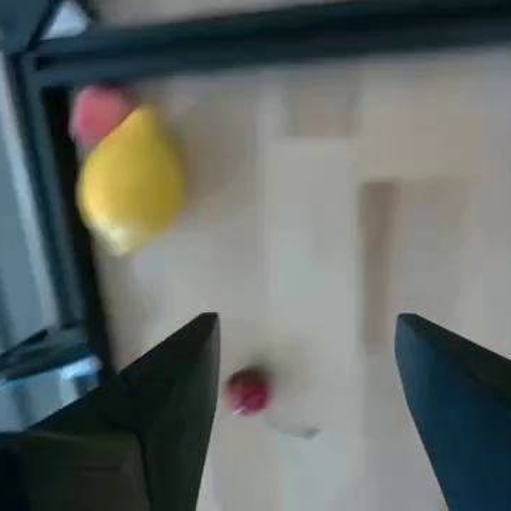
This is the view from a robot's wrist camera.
To grab the small red fruit at pixel (247, 391), do I steer left or right? -> left
The lemon at pixel (131, 179) right of the gripper? -> No.
How far from the camera would you say the small red fruit at pixel (247, 391) is? (in metres) Digits only. -> 0.232
Along the gripper's forward direction, how far do the fingertips have left to the lemon at pixel (131, 179)? (in metres) Digits only. -> 0.094
